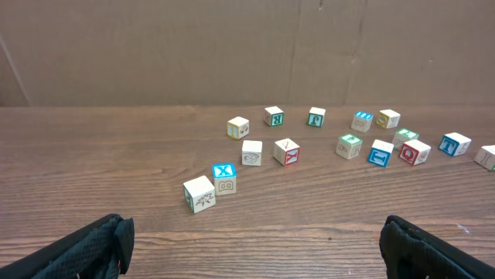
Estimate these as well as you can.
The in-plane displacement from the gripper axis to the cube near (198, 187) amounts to 0.062m left and 0.119m down.
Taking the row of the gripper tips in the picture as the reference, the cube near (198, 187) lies above it.
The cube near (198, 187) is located 0.230m from the end effector's fingertips.
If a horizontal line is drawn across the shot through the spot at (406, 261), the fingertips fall above it.
